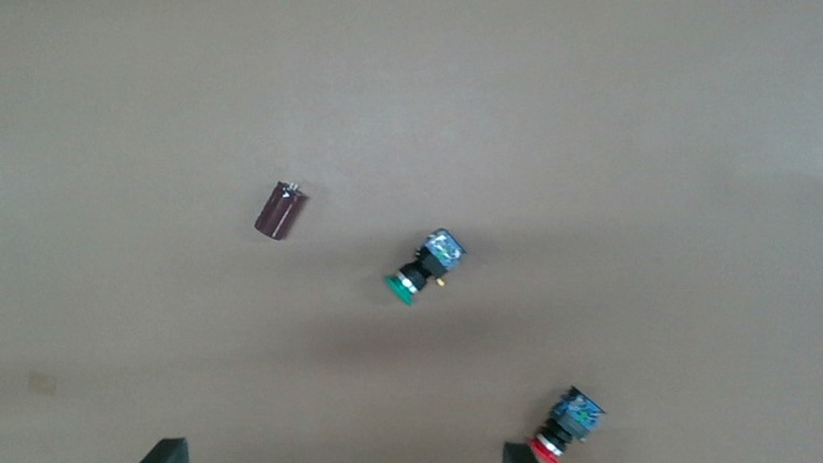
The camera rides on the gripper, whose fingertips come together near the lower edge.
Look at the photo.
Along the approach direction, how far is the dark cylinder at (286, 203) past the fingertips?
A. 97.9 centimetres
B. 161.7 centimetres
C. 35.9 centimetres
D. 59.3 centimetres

C

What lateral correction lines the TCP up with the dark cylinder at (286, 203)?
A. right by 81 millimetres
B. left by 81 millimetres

B

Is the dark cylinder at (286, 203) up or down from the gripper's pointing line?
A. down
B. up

B

